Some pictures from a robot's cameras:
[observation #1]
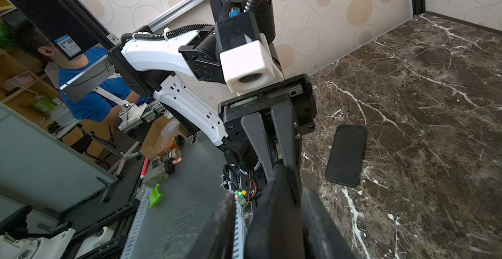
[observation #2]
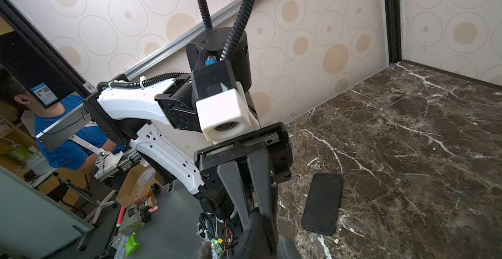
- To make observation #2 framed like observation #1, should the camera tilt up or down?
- down
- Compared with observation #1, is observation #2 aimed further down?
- no
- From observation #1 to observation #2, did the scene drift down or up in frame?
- down
